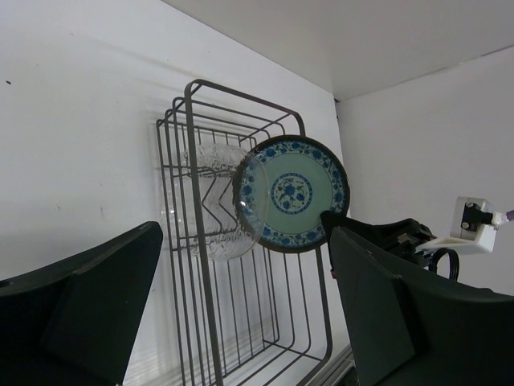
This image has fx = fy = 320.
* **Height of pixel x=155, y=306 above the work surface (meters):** 0.000
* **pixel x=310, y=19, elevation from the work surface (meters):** 0.137
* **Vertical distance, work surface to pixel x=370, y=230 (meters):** 0.243
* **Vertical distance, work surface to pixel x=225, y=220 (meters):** 0.079
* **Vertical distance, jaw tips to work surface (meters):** 0.262
